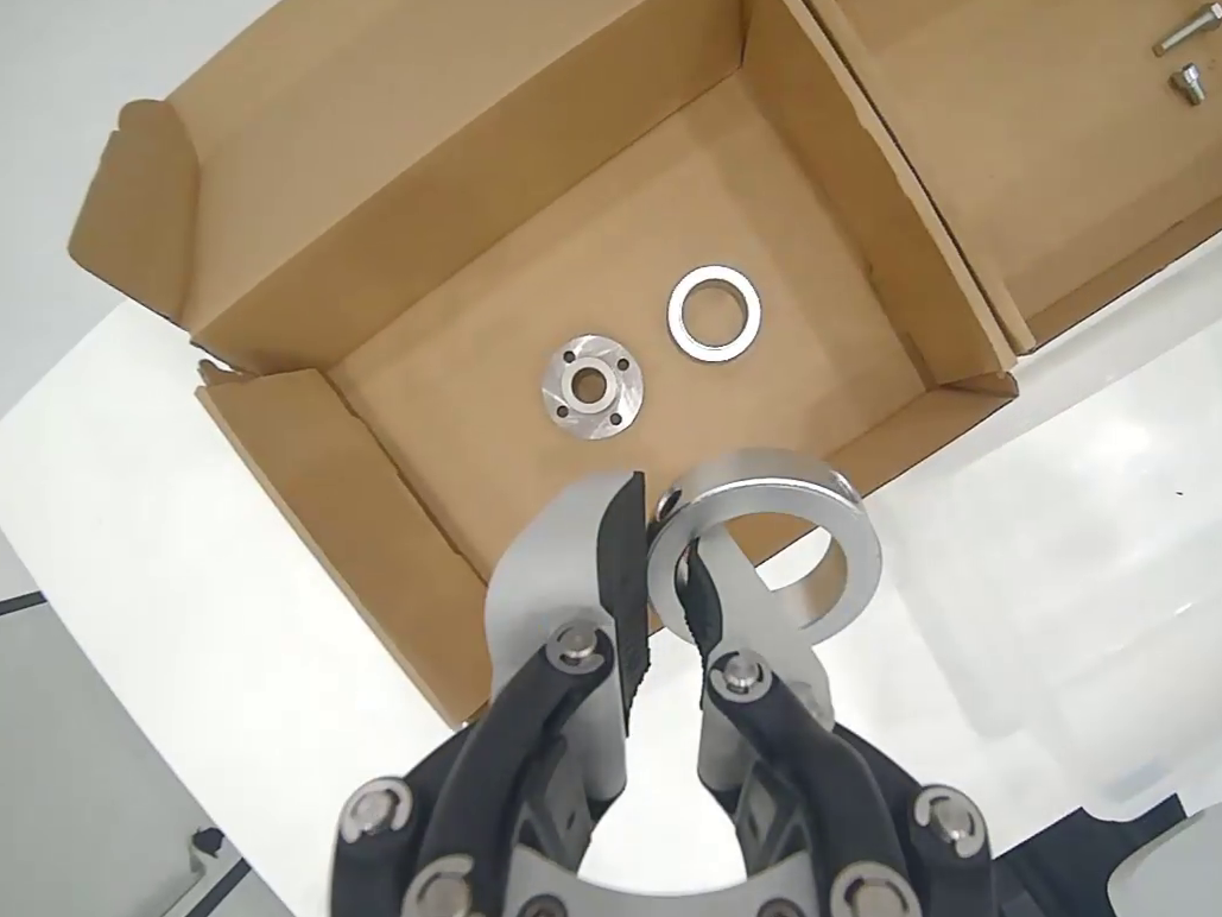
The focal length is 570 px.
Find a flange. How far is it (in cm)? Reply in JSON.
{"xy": [594, 389], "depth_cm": 31.7}
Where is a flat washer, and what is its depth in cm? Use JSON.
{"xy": [715, 315], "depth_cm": 31.2}
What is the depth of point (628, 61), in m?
0.254
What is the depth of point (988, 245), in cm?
30.6
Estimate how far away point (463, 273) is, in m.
0.312
